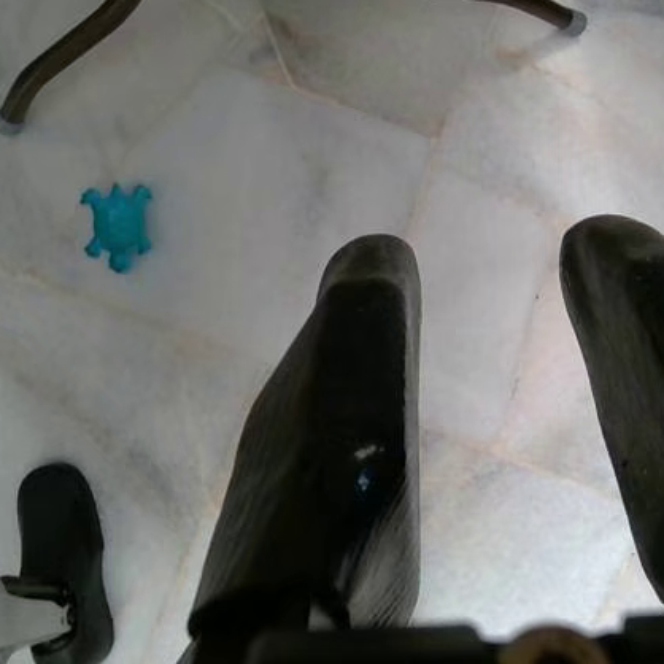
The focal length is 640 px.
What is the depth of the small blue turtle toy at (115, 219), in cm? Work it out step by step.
Physical size ≈ 9.2 cm
Edge pixels: (115, 183), (115, 272)
Size in pixels = 272 - 183 = 89 px
Distance from the camera = focal length · physical size / size in pixels = 640 · 9.2 / 89 = 66.2 cm
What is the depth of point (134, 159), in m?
0.681
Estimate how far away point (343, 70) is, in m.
0.705
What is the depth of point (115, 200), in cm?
65.6
